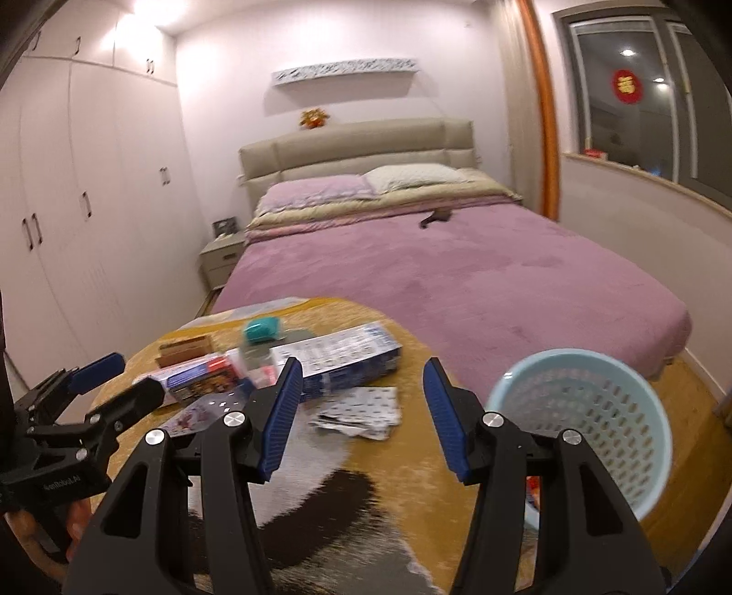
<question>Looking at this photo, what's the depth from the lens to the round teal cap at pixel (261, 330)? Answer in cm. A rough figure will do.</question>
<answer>Estimated at 38 cm.</answer>
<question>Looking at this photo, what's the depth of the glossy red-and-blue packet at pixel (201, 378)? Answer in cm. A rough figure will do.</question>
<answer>Estimated at 27 cm.</answer>
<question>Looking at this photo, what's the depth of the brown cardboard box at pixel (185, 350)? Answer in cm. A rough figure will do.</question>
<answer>Estimated at 31 cm.</answer>
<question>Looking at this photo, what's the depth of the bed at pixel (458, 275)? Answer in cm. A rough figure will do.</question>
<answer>Estimated at 89 cm.</answer>
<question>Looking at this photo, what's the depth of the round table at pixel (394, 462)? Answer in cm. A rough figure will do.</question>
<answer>Estimated at 22 cm.</answer>
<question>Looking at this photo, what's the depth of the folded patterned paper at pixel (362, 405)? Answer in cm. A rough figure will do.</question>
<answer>Estimated at 28 cm.</answer>
